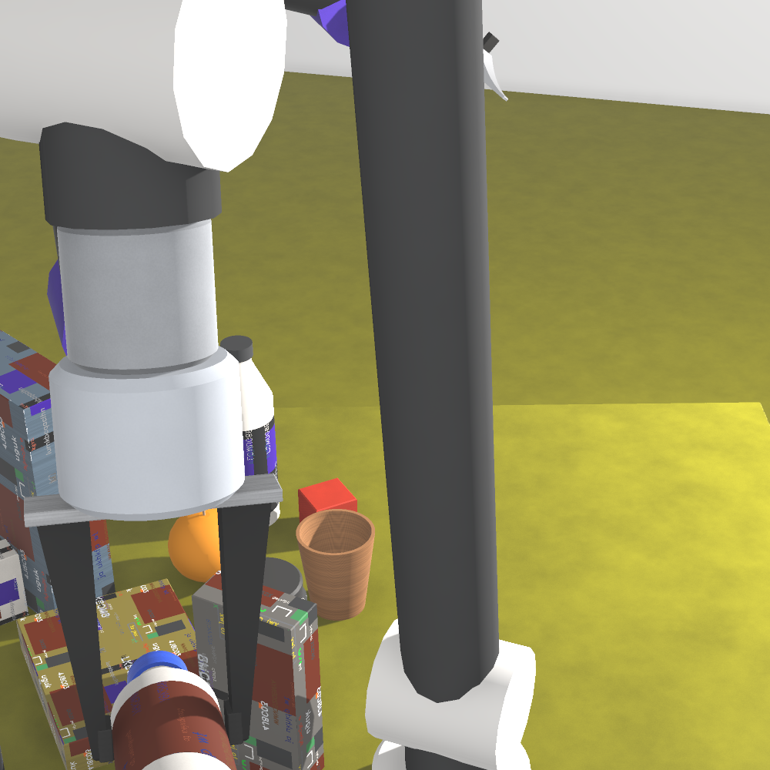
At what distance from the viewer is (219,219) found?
12.061 ft

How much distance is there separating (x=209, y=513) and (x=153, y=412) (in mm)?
787

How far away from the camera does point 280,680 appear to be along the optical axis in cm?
108.9

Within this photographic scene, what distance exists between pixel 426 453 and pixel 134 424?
0.347 m

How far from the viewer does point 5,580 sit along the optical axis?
4.291ft

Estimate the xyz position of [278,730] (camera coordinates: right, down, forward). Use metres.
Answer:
(-0.081, 0.261, 1.117)

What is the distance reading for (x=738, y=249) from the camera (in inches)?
137.00

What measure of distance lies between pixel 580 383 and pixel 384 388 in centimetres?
208.1

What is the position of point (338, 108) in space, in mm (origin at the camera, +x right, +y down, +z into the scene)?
(-138, -819, 4376)

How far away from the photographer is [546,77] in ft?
14.538

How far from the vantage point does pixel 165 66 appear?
527 millimetres

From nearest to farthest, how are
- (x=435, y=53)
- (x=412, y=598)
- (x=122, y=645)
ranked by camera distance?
1. (x=435, y=53)
2. (x=412, y=598)
3. (x=122, y=645)

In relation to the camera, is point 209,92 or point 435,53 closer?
point 209,92

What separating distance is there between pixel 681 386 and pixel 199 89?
8.096ft

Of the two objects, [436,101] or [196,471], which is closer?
[196,471]

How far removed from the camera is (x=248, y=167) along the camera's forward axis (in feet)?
13.040

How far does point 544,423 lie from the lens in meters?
1.615
